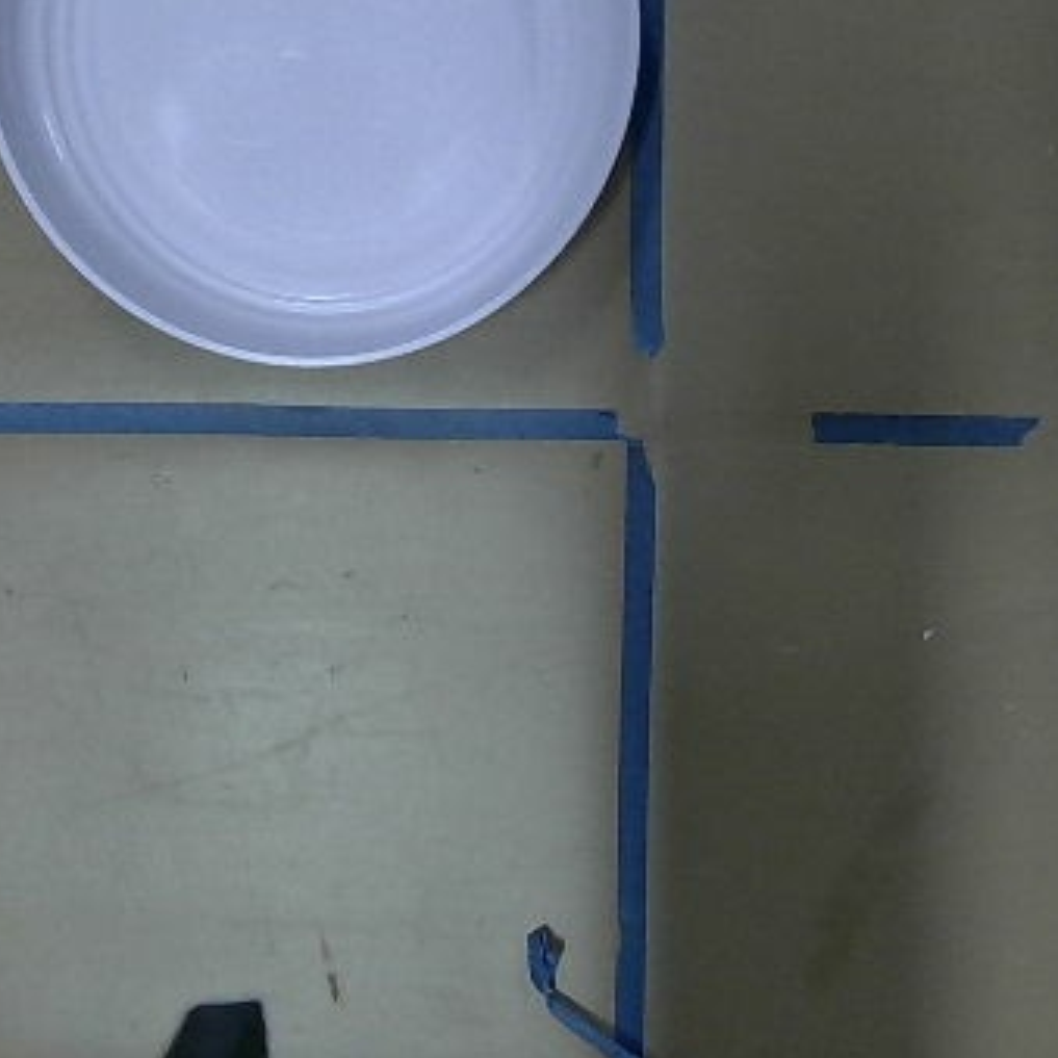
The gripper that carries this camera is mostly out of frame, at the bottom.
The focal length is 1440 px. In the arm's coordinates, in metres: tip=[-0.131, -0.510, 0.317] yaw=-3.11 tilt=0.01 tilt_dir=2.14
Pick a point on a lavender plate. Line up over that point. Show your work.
Lavender plate: pixel (304, 42)
Where the gripper would land: (638, 553)
Error right in the image: about -0.104 m
Error up in the image: about 0.166 m
Image right, in the arm's axes = (cos(yaw), sin(yaw)) = (cos(-3.11), sin(-3.11)) = (-1.000, -0.032)
Image up, in the arm's axes = (-sin(yaw), cos(yaw)) = (0.032, -1.000)
Move = error right * image right + error up * image up = -0.104 * (-1.000, -0.032) + 0.166 * (0.032, -1.000) = (0.109, -0.163) m
Goal = tip + move = (-0.131, -0.510) + (0.109, -0.163) = (-0.022, -0.673) m
Length of the move = sqrt(0.109^2 + (-0.163)^2) = 0.196 m
Lined up already (within 0.02 m)? 0.196 >= 0.02, so no
